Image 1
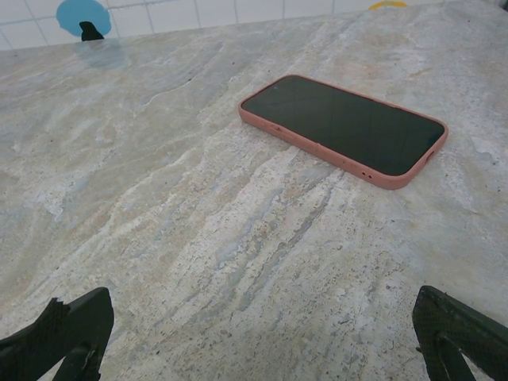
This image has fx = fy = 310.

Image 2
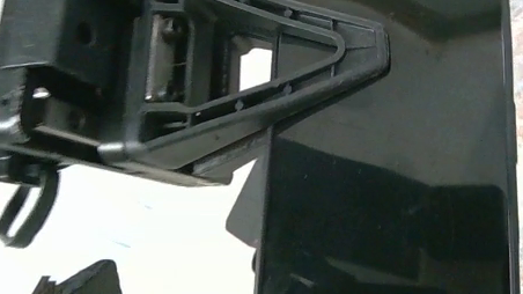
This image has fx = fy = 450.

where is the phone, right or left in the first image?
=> right
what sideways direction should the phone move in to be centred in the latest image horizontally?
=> left
